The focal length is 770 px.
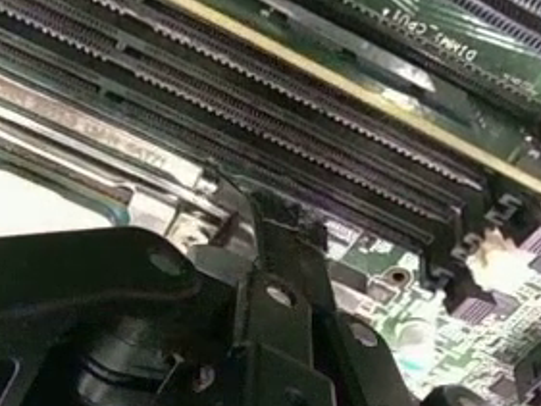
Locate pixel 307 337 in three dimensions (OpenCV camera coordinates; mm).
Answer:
(5, 20, 113)

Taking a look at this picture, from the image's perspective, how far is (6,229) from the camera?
0.16 meters

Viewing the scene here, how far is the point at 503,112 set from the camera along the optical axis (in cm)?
14.1

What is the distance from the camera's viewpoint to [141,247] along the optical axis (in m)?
0.11

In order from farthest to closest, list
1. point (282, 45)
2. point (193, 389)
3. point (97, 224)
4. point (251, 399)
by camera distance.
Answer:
point (97, 224), point (282, 45), point (193, 389), point (251, 399)

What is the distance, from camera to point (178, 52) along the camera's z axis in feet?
0.46

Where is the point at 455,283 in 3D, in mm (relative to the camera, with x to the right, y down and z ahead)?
(35, 16, 149)

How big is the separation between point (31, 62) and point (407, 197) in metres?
0.08

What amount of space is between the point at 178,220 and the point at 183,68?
1.34 inches

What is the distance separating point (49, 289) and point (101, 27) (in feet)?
0.21

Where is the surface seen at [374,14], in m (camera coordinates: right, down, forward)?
(0.017, -0.031, 0.134)

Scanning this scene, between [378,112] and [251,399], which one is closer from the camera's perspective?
[251,399]

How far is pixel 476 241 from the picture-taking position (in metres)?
0.14

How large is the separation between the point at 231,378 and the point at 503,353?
105 millimetres

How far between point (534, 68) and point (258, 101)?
48 millimetres

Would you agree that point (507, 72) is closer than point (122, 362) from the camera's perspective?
No

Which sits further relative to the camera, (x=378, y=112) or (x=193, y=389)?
(x=378, y=112)

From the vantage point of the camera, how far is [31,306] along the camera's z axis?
86mm

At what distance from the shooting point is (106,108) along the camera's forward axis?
14.8 cm

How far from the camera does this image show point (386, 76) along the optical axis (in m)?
0.14

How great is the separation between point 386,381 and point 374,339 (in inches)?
0.60

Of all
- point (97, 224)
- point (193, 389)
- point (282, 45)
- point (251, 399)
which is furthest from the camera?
point (97, 224)

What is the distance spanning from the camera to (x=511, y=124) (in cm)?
14.0
